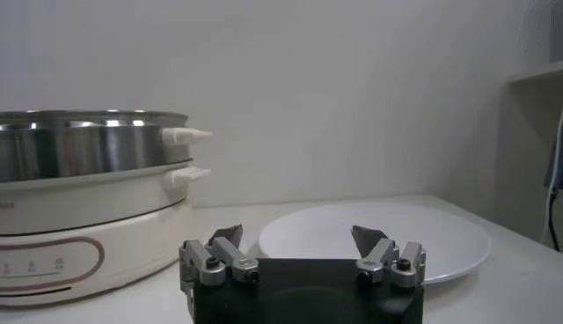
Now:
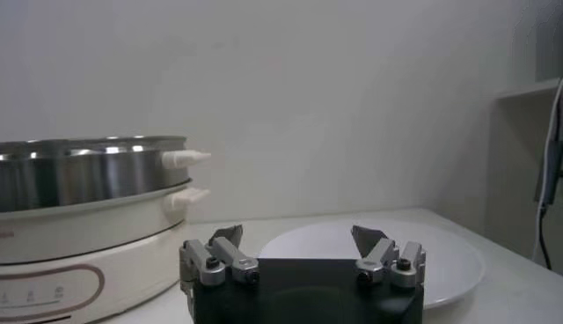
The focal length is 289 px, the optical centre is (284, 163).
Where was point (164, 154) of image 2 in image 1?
[164, 130]
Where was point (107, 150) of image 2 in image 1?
[107, 123]
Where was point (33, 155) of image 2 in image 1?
[33, 126]
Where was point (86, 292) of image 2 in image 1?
[86, 265]
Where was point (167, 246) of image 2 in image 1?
[168, 224]
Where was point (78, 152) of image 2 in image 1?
[78, 124]
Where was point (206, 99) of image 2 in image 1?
[209, 82]
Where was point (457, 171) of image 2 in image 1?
[465, 157]
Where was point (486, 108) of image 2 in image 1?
[496, 93]
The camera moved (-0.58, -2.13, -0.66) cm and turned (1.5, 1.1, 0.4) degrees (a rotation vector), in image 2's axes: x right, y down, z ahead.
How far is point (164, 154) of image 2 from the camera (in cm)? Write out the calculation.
Same point in image 1: (164, 130)
Lens distortion: small
Without the rotation = (164, 130) rotated by (-1.5, -1.1, -0.4) degrees = (158, 138)
Parallax in y = 138 - 154 = -16 px
Pixels from centre = 138 - 163 = -25 px
Depth = (focal length * move down - pixels from centre * move ahead) / parallax = (289 * (-2.13) - (-25) * (-0.66)) / (-16) = (-615.57 - 16.5) / (-16) = -632.07 / (-16) = 39.5 cm
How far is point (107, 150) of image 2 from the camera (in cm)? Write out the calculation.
Same point in image 1: (107, 123)
Lens distortion: small
Without the rotation = (107, 123) rotated by (-1.5, -1.1, -0.4) degrees = (100, 132)
Parallax in y = 132 - 150 = -18 px
Pixels from centre = 132 - 163 = -31 px
Depth = (focal length * move down - pixels from centre * move ahead) / parallax = (289 * (-2.13) - (-31) * (-0.66)) / (-18) = (-615.57 - 20.46) / (-18) = -636.03 / (-18) = 35.3 cm
